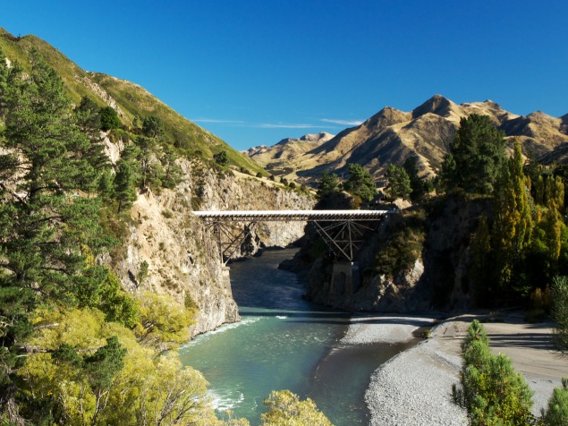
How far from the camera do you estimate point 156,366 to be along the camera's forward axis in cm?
2172

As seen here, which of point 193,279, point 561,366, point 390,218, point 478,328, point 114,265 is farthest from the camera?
point 390,218

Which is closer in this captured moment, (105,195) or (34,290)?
(34,290)

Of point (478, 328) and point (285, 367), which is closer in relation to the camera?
point (478, 328)

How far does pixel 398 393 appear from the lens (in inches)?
1161

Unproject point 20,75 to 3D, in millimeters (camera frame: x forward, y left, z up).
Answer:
(63094, 35368, 18557)

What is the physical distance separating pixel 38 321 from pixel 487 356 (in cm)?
2179

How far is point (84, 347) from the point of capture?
22.8m

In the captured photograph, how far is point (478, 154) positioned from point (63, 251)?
5198cm

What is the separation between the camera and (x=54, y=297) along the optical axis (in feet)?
63.5

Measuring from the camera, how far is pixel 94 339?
24035 millimetres

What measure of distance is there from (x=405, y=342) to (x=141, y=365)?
26.8 metres

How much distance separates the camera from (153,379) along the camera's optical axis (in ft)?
68.1

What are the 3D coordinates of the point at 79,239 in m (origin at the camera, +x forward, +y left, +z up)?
(20.79, 8.97, -1.13)

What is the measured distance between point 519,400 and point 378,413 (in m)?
16.5

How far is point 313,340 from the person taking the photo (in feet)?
141

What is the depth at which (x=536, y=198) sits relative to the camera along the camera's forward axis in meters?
52.8

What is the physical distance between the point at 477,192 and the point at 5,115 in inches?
2136

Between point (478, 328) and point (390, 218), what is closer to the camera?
point (478, 328)

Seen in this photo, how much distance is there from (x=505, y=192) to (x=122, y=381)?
134 ft

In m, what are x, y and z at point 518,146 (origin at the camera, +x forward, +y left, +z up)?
(45.67, -23.97, 6.83)

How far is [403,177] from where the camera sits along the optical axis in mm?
77959

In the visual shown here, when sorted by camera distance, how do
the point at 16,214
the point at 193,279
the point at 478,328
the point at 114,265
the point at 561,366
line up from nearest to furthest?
the point at 478,328, the point at 16,214, the point at 561,366, the point at 114,265, the point at 193,279
